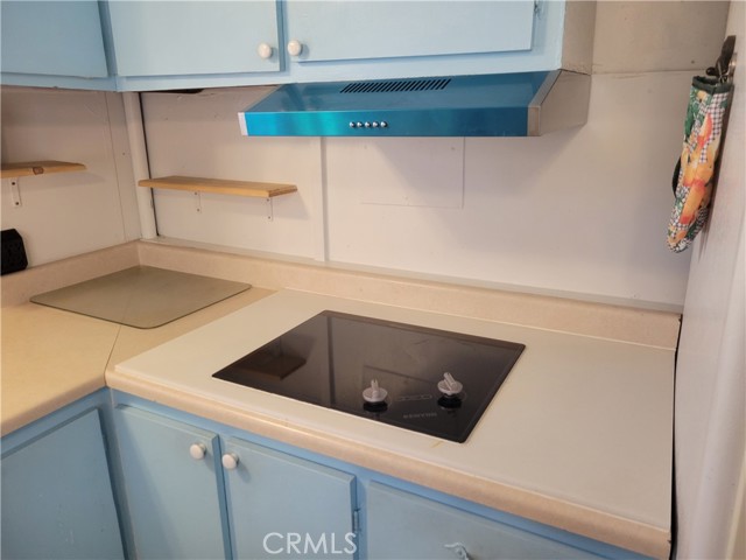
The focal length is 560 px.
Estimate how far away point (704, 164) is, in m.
0.850
